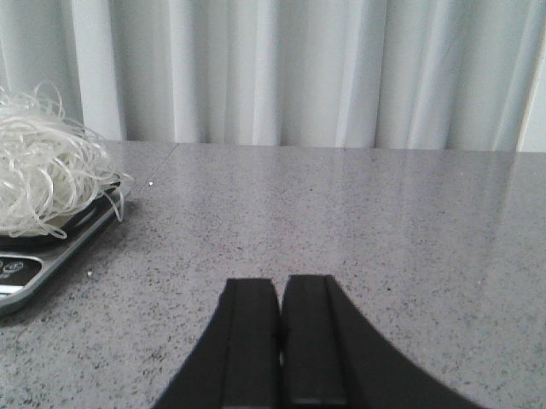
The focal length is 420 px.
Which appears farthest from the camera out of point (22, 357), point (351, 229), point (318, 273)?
point (351, 229)

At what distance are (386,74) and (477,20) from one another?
15.3 centimetres

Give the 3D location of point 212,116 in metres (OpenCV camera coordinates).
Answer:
(-0.096, -0.131, 0.702)

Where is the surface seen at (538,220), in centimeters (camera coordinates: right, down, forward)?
(27.8, 2.6, 43.8)

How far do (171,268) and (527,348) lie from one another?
24.5 cm

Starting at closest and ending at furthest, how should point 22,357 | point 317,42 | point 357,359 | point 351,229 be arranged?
point 357,359 → point 22,357 → point 351,229 → point 317,42

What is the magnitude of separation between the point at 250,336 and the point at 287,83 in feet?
2.11

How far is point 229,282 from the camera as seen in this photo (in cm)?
10.4

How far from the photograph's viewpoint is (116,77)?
2.137 ft

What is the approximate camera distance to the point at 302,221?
1.368ft

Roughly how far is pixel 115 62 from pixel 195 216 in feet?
1.16

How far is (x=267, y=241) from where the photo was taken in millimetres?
375

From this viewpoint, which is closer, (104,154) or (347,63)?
(104,154)

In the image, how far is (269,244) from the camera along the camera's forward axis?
372 millimetres

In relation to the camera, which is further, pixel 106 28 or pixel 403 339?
pixel 106 28

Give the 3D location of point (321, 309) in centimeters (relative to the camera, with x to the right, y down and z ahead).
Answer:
(1.1, 2.5, 9.3)

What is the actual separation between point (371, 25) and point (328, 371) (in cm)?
64.8

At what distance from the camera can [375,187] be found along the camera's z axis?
0.52 metres

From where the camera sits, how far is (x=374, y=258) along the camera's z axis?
353mm

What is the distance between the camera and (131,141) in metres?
0.69

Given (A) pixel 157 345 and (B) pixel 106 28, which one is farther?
(B) pixel 106 28

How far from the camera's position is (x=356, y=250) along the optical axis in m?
0.36

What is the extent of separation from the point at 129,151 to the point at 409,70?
1.506ft
